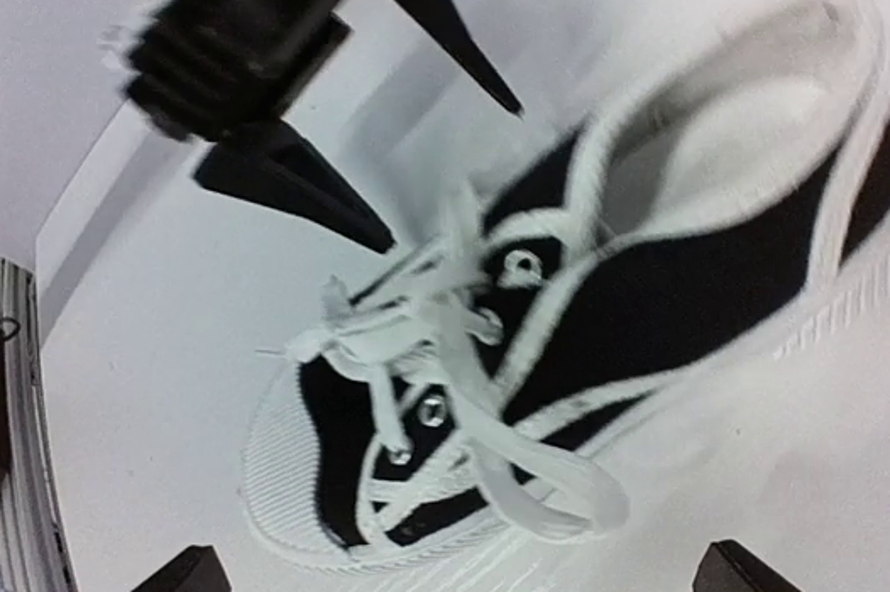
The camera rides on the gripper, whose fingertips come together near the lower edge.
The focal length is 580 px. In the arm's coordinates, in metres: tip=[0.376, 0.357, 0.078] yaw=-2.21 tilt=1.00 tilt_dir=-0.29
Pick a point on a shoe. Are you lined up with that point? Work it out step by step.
Shoe: pixel (726, 215)
Going straight down, the gripper lands at: (595, 565)
Error right in the picture ≈ 0.054 m
Error up in the picture ≈ 0.063 m
Picture right, in the arm's axes = (cos(yaw), sin(yaw)) = (cos(-2.21), sin(-2.21)) = (-0.597, -0.803)
Picture up, in the arm's axes = (-sin(yaw), cos(yaw)) = (0.803, -0.597)
Move = error right × picture right + error up × picture up = 0.054 × (-0.597, -0.803) + 0.063 × (0.803, -0.597) = (0.018, -0.081) m
Goal = tip + move = (0.376, 0.357) + (0.018, -0.081) = (0.394, 0.276) m
Distance to move = √(0.018² + (-0.081)²) = 0.083 m
Lined up (within 0.02 m)? 0.083 ≥ 0.02, so no
